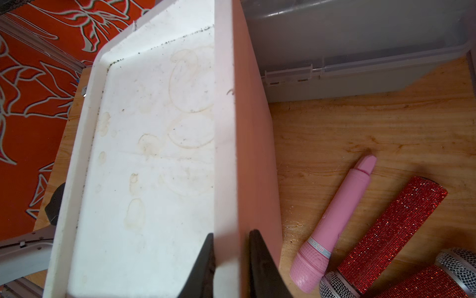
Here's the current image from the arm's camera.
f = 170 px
Where do I need to move, side to side and up and down, to be pointing at the pink microphone located at [311, 261]?
(A) 12 centimetres to the right / 18 centimetres up
(B) 12 centimetres to the right / 18 centimetres down
(C) 12 centimetres to the left / 18 centimetres down
(D) 12 centimetres to the left / 18 centimetres up
B
What lateral offset separates the red glittery cylinder located at [407, 212] from the gripper's fingertips?
(A) 25 centimetres to the left
(B) 25 centimetres to the right
B
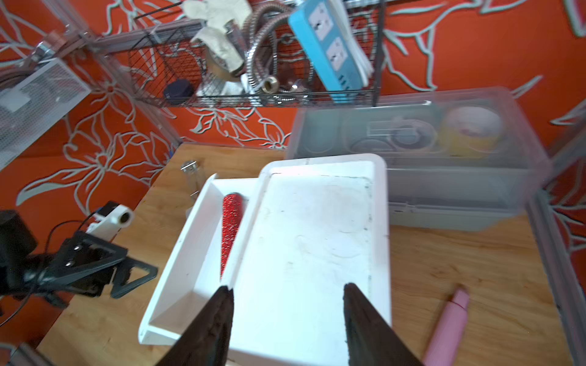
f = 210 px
Where do I need to move, side to side and up and down, to be pointing at the pink microphone located at [450, 338]?
(A) 28 centimetres to the right / 30 centimetres up
(B) 28 centimetres to the left / 30 centimetres up
(C) 28 centimetres to the right / 30 centimetres down
(D) 28 centimetres to the left / 30 centimetres down
C
What lateral offset separates the red glittery cylinder located at [233, 200] from the gripper's fingertips?
(A) 11 centimetres to the left
(B) 11 centimetres to the right
A
